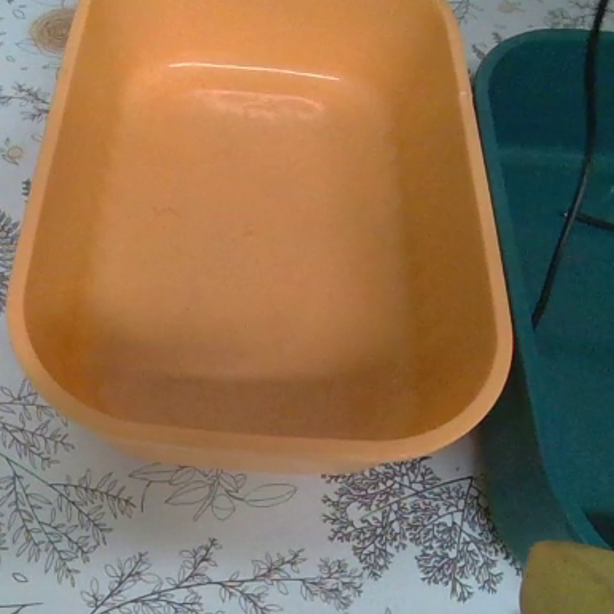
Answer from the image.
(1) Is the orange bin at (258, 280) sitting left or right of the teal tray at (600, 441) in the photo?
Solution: left
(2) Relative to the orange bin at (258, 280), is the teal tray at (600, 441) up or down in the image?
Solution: down
